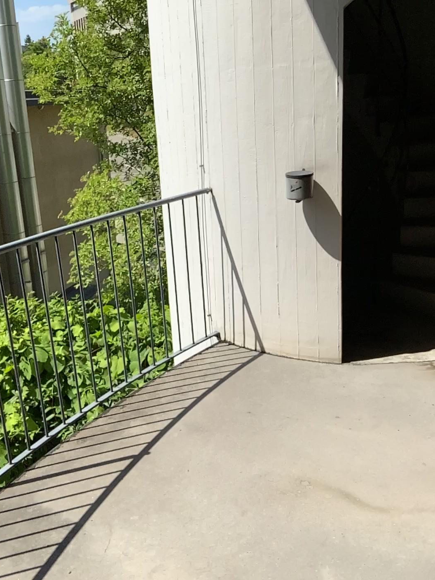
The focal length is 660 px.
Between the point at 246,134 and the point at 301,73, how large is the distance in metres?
0.49

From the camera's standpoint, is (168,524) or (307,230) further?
(307,230)

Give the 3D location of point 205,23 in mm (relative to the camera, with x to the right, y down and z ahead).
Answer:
(-69, -1568, 3829)

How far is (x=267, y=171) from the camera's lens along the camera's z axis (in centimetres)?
383

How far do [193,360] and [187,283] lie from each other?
54cm

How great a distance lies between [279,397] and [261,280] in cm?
79

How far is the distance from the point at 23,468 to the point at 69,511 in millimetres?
391

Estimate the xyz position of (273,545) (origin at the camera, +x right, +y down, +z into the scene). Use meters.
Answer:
(0.20, 0.93, 2.43)

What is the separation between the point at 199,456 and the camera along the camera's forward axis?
3.04 meters

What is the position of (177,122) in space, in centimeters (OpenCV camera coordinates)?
(-26, -110, 430)

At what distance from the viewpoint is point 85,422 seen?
3.34m

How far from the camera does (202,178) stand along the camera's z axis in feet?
13.8

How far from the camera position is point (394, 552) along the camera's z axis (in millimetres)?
2377

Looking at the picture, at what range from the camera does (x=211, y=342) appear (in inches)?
172

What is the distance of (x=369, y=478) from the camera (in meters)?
2.82

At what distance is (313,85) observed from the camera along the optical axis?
11.6 feet

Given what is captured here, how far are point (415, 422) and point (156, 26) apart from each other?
2865 millimetres

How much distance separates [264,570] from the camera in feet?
7.59

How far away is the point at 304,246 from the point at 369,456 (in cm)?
132
